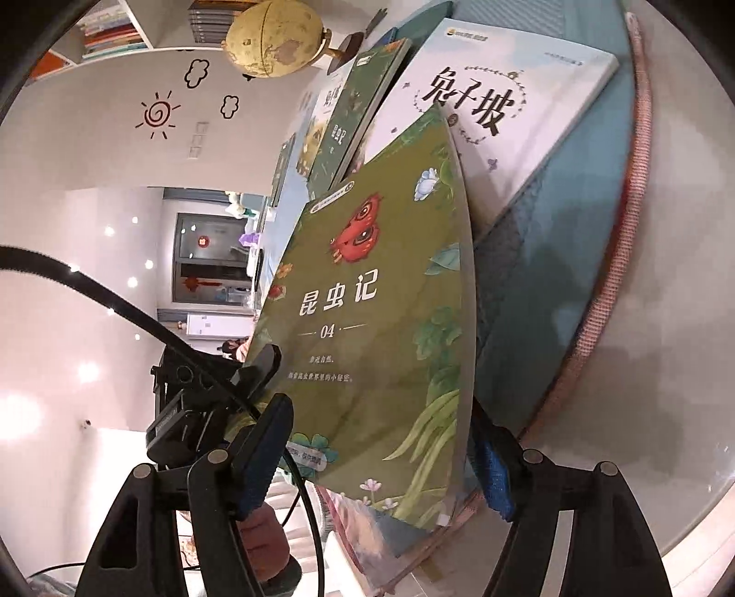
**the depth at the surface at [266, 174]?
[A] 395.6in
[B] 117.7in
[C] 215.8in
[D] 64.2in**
[D] 64.2in

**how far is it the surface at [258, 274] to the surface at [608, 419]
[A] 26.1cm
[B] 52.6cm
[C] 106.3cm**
[C] 106.3cm

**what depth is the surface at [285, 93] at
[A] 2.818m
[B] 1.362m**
[B] 1.362m

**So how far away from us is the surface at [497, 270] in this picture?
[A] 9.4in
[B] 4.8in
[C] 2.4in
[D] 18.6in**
[B] 4.8in

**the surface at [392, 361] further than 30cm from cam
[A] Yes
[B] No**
[B] No

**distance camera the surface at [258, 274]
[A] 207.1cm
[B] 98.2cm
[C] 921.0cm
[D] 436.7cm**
[B] 98.2cm

